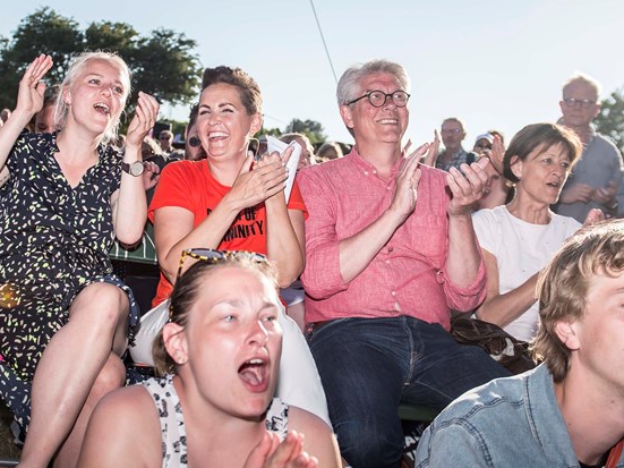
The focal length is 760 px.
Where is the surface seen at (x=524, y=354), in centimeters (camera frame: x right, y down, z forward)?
(97, 55, 355)

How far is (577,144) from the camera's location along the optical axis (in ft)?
13.1

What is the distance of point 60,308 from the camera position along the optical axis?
3026 mm

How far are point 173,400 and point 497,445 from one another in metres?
0.88

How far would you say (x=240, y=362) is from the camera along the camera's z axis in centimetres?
204

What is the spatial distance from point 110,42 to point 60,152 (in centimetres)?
4426

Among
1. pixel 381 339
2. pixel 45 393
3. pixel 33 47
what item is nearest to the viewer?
pixel 45 393

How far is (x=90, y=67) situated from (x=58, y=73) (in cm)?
3612

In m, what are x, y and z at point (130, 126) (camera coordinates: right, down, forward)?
(-0.79, -0.47, 3.30)

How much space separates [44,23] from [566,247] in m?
47.5

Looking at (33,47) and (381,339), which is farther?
(33,47)

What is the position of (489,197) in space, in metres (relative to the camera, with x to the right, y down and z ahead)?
(1.14, -0.23, 4.94)

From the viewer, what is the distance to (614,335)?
2200mm

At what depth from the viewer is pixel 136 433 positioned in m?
1.97

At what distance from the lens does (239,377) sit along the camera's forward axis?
204cm

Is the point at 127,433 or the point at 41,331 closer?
the point at 127,433

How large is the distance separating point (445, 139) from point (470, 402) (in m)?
6.64

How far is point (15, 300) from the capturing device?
303cm

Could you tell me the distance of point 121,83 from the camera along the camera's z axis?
3.52 meters

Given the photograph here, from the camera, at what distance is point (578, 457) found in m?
2.25

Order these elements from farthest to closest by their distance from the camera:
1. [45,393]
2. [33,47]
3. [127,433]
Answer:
[33,47] → [45,393] → [127,433]

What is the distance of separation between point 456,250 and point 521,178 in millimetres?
727

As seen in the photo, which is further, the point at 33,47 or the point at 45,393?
the point at 33,47
